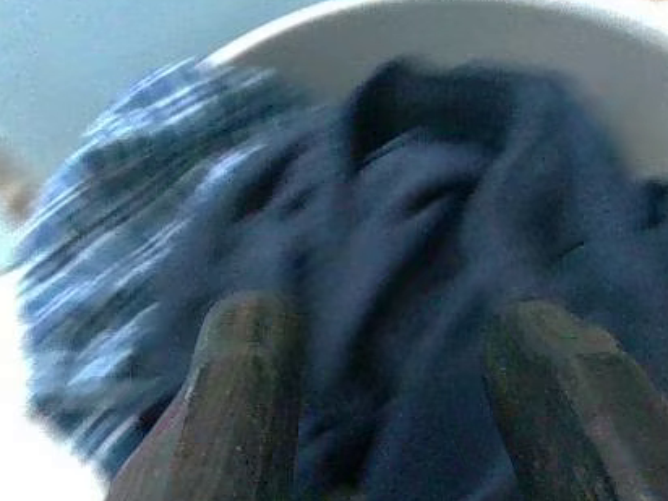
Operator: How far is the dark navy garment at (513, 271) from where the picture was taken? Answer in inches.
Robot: 8.8 in
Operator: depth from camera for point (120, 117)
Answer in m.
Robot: 0.323 m
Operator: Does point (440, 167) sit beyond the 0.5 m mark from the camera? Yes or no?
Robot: no
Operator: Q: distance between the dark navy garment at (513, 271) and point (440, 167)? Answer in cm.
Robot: 5.7 cm
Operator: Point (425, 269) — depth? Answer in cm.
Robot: 23.5 cm
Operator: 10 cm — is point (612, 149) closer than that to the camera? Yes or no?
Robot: no
